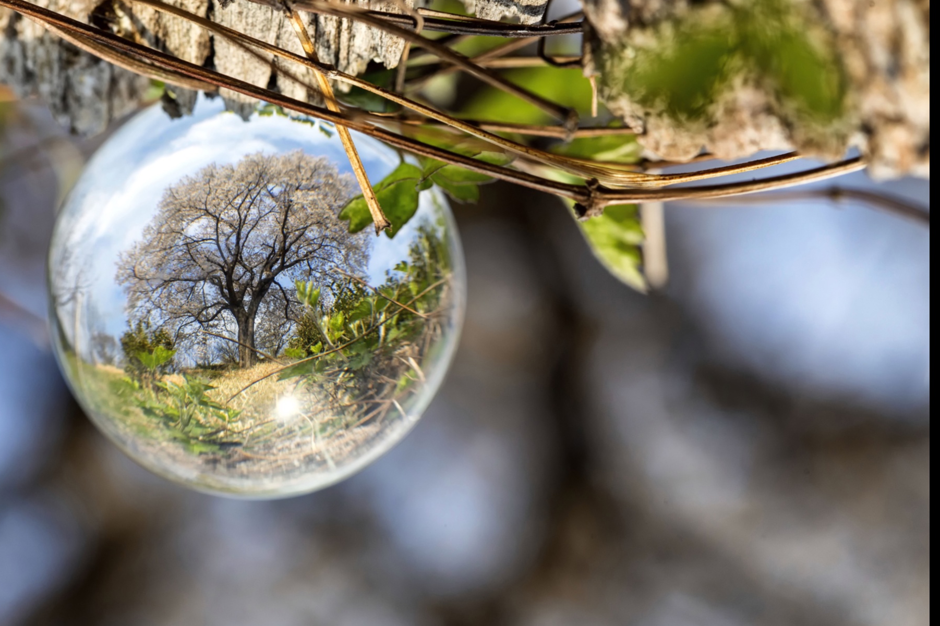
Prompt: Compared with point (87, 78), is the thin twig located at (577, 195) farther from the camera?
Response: no

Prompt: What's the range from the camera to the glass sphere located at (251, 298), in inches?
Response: 5.9

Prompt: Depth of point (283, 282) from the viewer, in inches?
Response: 6.0

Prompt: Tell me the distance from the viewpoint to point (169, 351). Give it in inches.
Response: 6.2

